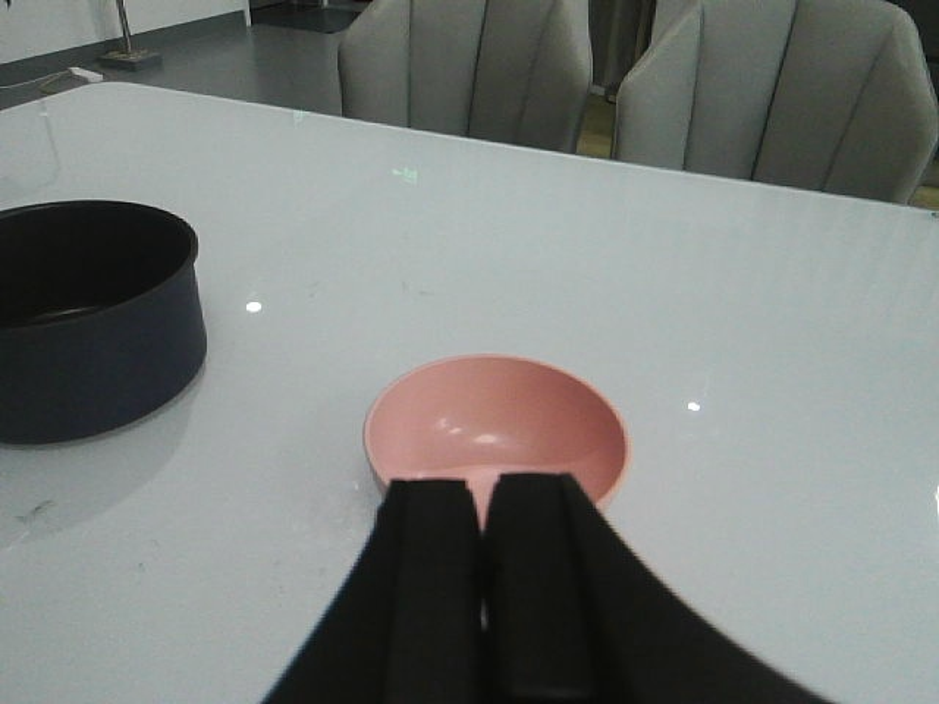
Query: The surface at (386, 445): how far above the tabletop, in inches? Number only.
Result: 1.9
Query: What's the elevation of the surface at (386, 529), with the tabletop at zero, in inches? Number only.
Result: 8.9
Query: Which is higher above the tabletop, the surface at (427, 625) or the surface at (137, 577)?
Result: surface at (427, 625)
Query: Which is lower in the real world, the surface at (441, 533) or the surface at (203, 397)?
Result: surface at (203, 397)
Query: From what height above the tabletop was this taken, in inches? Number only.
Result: 11.8
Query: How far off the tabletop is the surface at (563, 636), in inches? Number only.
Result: 9.0
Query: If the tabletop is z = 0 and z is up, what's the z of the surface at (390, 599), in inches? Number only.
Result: 9.0
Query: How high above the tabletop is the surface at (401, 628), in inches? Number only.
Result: 9.1
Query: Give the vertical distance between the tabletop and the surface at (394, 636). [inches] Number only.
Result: 9.1
